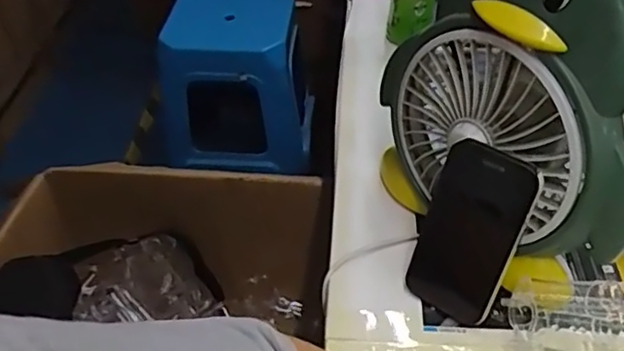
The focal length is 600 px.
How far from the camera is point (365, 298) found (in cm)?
53.6

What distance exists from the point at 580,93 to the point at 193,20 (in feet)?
3.945

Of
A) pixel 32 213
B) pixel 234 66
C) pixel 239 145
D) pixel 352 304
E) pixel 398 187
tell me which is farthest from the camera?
pixel 239 145

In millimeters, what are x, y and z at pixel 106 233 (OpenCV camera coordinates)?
(-297, 85, 884)

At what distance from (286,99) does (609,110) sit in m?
1.093

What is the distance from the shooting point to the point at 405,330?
1.679 feet

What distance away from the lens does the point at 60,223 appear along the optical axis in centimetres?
87.2

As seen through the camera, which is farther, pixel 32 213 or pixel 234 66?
pixel 234 66

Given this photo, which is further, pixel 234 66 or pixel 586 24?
pixel 234 66

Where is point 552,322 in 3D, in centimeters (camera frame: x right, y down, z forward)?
(19.6, 12.0, 48.1)

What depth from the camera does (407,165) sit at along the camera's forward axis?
0.581 meters

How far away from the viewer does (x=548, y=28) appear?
433 millimetres

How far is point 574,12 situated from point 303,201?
510mm

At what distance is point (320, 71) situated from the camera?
1712 millimetres

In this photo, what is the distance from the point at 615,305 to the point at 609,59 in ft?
0.675

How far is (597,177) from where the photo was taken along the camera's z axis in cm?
43.6

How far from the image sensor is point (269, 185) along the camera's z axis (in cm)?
84.2

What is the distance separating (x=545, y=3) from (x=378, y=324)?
28.9 cm

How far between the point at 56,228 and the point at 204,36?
27.47 inches

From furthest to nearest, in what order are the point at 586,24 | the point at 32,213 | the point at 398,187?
the point at 32,213, the point at 398,187, the point at 586,24

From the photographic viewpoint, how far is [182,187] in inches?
33.51

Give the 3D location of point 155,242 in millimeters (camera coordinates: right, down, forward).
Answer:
(-235, 101, 914)

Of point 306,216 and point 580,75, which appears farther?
point 306,216
